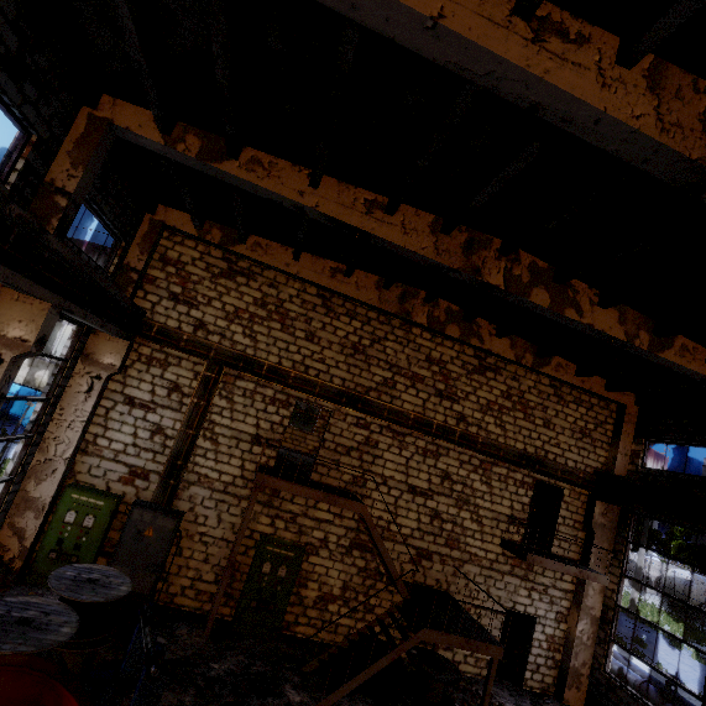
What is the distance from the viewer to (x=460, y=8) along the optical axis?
13.6 ft

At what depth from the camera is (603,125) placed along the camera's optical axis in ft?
15.0

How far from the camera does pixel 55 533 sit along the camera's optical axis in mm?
9945

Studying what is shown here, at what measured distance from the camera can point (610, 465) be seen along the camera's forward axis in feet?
47.2

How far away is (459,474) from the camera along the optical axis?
13.2 m

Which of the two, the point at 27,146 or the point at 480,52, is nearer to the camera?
the point at 480,52

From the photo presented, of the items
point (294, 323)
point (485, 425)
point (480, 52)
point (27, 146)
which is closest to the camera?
point (480, 52)

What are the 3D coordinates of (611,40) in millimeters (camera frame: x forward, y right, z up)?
(4582, 2926, 3539)

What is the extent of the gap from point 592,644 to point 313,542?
10.1 metres

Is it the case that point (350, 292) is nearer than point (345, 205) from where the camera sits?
No

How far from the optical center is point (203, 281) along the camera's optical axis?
39.9ft

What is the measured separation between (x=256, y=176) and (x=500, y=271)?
5692mm

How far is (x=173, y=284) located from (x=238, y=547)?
771 centimetres

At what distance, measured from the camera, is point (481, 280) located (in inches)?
353

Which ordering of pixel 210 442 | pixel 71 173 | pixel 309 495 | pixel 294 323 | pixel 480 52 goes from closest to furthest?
pixel 480 52
pixel 71 173
pixel 309 495
pixel 210 442
pixel 294 323

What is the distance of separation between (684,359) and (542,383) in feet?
15.5

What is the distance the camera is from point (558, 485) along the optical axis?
14.0 meters

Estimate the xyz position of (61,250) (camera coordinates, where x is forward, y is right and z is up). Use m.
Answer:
(6.71, -4.98, 1.73)

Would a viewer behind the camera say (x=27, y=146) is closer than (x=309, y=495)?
Yes

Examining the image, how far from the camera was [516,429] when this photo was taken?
1393 cm

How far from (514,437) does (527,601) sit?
542 centimetres

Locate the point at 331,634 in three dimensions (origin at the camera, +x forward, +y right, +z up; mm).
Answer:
(11648, -639, -8423)

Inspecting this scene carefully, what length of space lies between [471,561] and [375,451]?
487 cm
